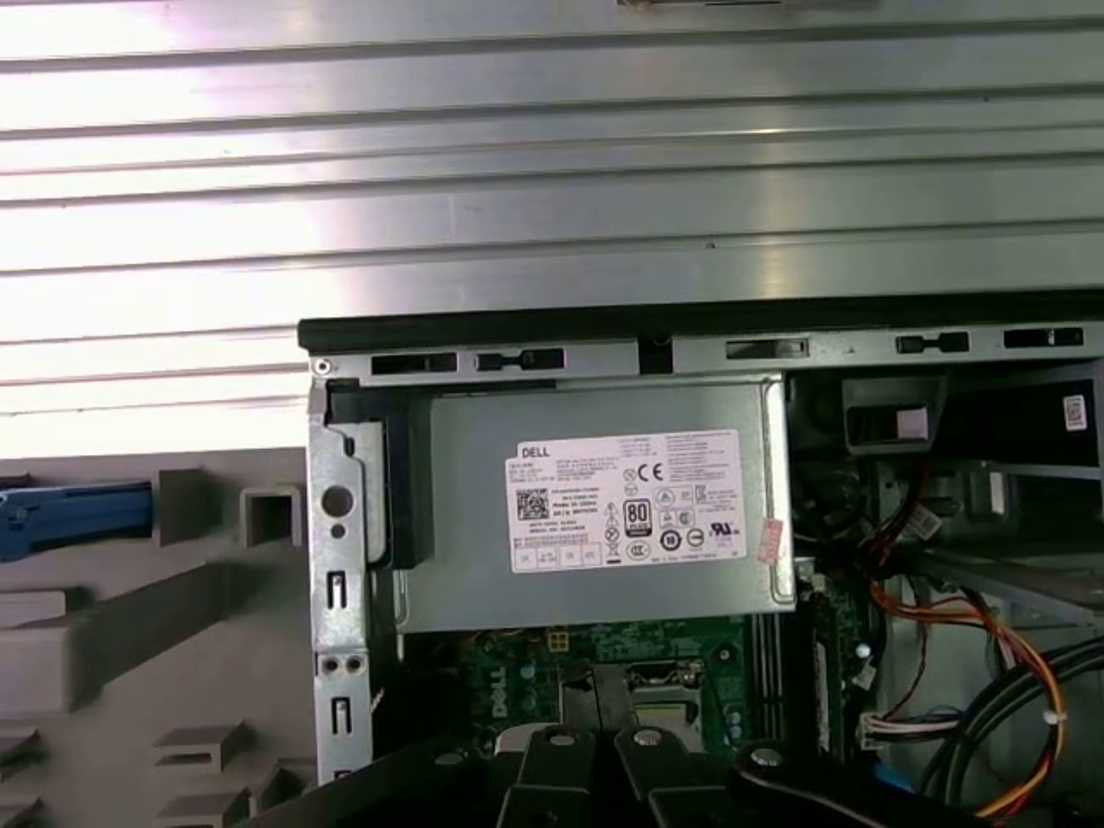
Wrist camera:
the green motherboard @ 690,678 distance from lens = 14.1 inches
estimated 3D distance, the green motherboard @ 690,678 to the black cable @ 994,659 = 6.0 inches
